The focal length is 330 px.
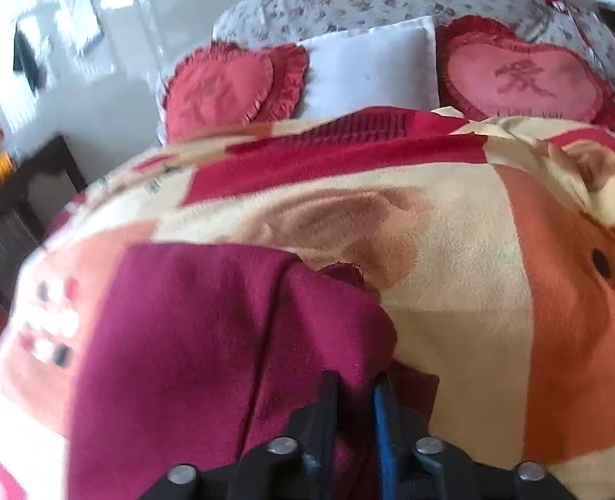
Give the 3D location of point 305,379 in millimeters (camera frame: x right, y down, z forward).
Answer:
(-1, 46, 112)

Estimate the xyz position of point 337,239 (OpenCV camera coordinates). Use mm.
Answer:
(19, -7, 209)

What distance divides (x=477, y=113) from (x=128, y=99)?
1.380 meters

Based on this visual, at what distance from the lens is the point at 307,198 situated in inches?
10.12

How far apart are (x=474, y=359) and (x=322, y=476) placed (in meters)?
0.120

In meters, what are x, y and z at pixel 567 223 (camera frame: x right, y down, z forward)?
(0.193, -0.028, 0.191)

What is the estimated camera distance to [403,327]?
162mm

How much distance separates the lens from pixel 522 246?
17.4 cm

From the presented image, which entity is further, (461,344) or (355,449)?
(461,344)

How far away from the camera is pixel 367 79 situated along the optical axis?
585 mm

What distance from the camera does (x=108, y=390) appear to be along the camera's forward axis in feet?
0.438

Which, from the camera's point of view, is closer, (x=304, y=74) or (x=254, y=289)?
(x=254, y=289)

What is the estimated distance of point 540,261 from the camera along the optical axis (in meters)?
0.163

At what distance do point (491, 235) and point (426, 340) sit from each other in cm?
8.5

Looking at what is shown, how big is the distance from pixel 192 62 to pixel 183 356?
2.938 ft

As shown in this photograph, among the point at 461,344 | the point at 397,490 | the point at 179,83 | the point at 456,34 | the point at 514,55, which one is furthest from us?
the point at 179,83

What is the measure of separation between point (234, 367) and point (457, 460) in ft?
0.293

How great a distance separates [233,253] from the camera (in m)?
0.156

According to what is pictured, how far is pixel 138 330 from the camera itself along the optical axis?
145mm

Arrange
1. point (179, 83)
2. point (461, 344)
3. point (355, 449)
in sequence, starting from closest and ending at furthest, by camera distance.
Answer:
1. point (355, 449)
2. point (461, 344)
3. point (179, 83)

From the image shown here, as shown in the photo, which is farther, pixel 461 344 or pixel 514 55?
pixel 514 55

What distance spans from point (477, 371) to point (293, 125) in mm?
431

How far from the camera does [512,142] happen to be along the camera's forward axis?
28.5 cm
